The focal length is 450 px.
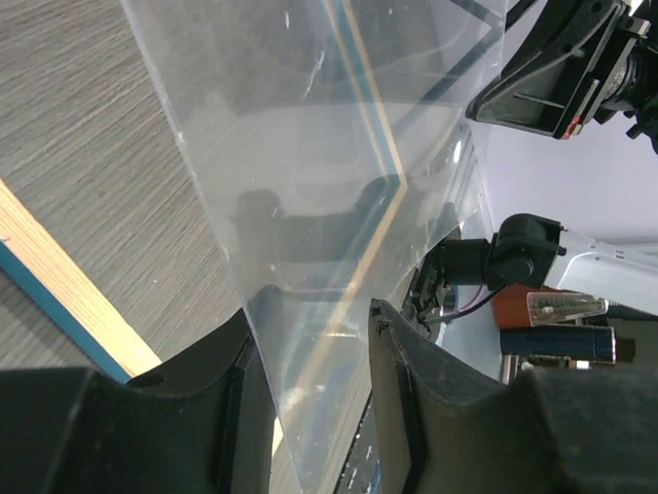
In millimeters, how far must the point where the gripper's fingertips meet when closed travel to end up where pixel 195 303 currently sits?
131

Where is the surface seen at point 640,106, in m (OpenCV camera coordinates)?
(0.276, -0.124, 0.386)

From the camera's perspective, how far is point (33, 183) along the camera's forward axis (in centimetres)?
18.5

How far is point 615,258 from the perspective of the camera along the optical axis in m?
0.486

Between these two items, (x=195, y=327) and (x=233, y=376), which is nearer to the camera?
(x=233, y=376)

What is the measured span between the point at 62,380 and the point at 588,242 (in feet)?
1.873

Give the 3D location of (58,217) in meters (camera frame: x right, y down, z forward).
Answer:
(-0.117, -0.013, 0.193)

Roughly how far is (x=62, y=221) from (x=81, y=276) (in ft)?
0.102

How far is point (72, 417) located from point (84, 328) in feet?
0.562

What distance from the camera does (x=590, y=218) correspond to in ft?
2.714

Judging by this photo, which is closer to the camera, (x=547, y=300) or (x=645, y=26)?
(x=645, y=26)

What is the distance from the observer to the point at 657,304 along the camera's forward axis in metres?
0.478

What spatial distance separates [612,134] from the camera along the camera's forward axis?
28.25 inches

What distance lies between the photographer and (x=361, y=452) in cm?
41.3

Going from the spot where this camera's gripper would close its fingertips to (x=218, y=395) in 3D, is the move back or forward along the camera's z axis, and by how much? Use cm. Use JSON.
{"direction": "back", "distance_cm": 8.6}

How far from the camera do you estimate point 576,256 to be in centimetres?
49.5

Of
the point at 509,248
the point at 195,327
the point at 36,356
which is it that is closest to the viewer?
the point at 36,356

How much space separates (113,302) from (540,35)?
13.53 inches

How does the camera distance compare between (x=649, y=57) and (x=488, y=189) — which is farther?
(x=488, y=189)

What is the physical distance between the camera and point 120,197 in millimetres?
218

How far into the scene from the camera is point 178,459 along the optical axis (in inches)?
1.99

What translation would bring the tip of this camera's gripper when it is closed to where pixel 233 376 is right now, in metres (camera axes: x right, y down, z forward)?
(-0.016, 0.004, -0.070)

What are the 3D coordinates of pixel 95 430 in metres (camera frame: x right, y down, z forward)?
(-0.018, 0.014, 0.033)

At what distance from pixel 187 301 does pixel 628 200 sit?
0.817m

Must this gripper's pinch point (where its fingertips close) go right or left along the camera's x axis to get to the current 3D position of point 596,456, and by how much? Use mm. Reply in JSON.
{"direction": "right", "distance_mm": 19}

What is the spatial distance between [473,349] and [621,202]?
1.246ft

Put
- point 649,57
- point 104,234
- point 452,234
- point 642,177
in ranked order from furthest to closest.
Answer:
point 642,177, point 452,234, point 649,57, point 104,234
